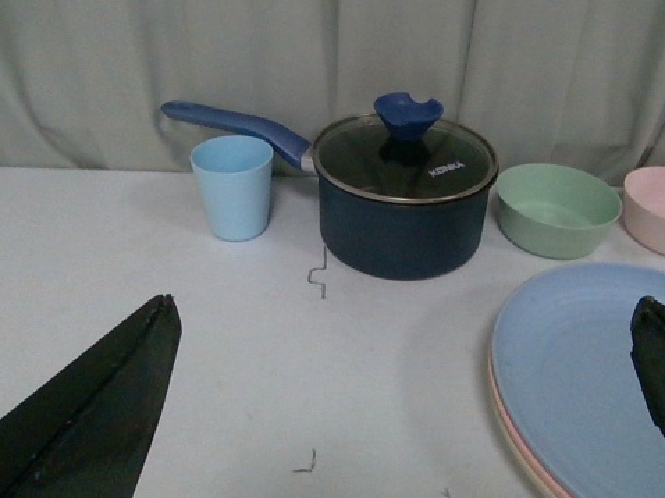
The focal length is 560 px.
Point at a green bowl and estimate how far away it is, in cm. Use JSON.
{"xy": [558, 210], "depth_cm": 60.2}
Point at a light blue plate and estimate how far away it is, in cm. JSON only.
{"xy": [561, 335], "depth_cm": 43.4}
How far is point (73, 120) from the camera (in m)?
0.615
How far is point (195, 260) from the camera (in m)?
0.523
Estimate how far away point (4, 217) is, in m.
0.578
